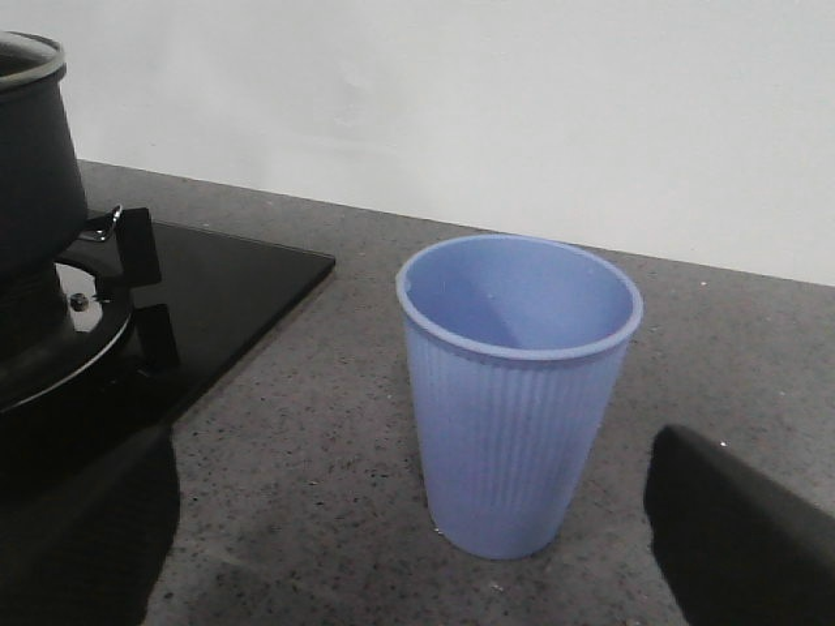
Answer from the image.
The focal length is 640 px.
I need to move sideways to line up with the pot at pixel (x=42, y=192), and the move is 17.7cm left.
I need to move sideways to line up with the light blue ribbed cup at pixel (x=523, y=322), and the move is 4.1cm right.
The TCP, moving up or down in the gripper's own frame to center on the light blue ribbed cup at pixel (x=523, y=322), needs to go 2.4cm down.
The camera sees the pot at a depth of 30.3cm.
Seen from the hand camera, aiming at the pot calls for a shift up.
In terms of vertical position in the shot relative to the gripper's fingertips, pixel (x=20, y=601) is further down.
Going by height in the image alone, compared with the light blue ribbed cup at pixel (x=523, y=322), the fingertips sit lower.
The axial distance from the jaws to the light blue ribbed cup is 12.9cm.
